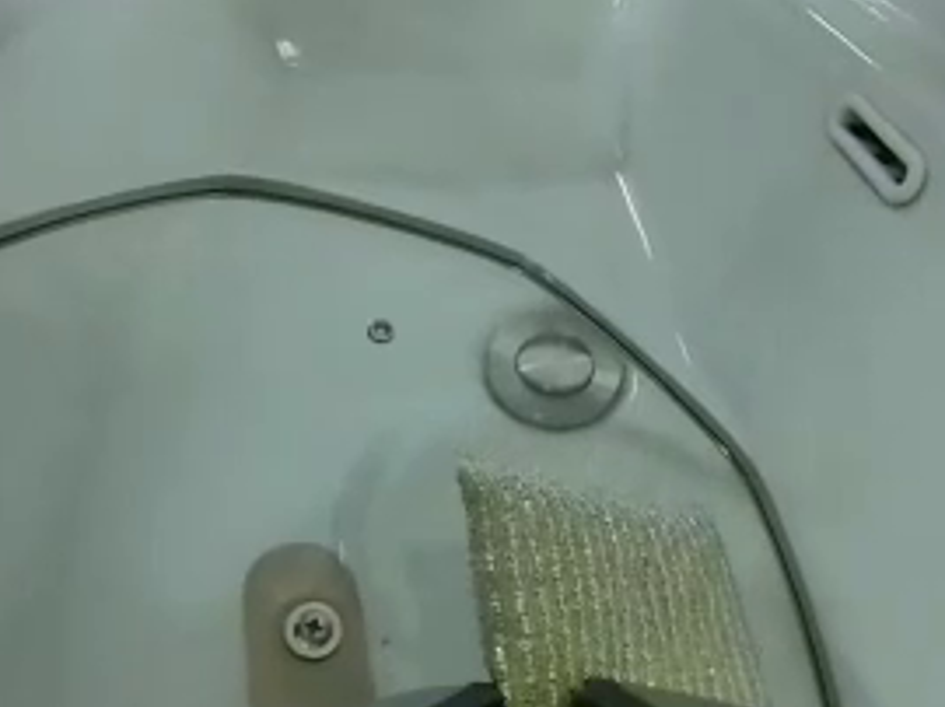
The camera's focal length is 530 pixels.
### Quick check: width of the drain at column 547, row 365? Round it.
Somewhere near 6 centimeters.

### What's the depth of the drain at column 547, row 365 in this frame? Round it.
The depth is 24 centimeters.

